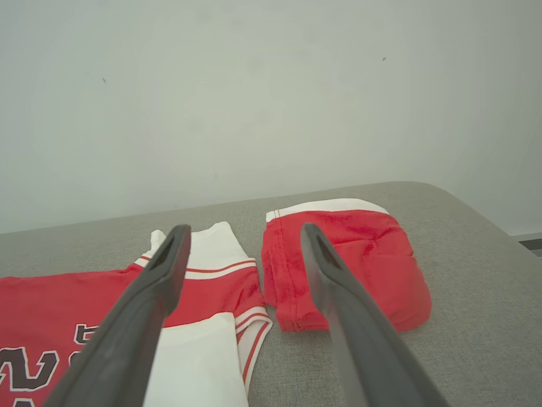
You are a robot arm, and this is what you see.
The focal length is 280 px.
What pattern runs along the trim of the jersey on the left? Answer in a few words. Red and white stripes
Looking at this photo, what's the depth of the jersey seen at [35, 317] (cm)? Just the number. 29.3
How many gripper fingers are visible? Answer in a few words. Two fingers
What's the depth to the shorts seen at [381, 277] (cm)? Just the number. 25.1
What distance separates the jersey seen at [35, 317] from the shorts seen at [381, 277] (cm)? Just the number. 37.7
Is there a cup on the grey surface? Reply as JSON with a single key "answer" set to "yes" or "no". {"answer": "no"}
